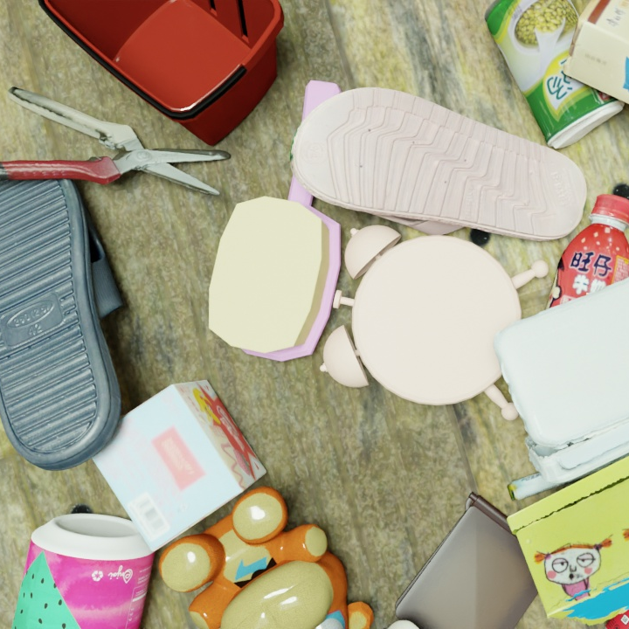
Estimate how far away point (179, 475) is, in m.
0.566
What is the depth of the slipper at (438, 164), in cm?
63.7
